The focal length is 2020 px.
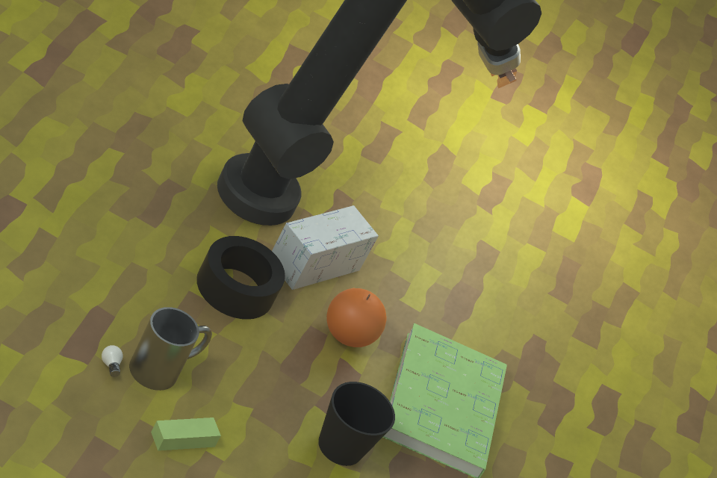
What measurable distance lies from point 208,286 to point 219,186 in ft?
0.734

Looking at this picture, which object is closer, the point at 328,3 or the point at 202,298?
the point at 202,298

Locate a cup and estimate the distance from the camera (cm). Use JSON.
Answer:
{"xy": [355, 423], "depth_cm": 272.6}

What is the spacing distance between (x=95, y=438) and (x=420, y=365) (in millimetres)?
518

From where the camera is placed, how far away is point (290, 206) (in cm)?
296.9

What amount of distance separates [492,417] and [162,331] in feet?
1.616

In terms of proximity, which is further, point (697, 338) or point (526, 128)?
point (526, 128)

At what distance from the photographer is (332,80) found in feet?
9.275

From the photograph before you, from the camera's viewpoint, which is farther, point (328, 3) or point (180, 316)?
point (328, 3)

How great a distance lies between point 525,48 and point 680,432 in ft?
2.823

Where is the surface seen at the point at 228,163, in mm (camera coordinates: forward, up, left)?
(2983, 112, 192)

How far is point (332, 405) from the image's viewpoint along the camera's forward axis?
8.673 feet

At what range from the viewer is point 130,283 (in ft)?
9.118

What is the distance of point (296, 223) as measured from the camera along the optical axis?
2.880m

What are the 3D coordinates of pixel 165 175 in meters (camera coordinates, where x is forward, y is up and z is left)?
(2.964, 0.094, 0.283)

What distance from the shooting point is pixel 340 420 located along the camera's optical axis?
2632 millimetres

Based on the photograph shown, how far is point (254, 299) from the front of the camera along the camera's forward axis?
9.154ft

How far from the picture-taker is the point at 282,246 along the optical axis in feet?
9.484
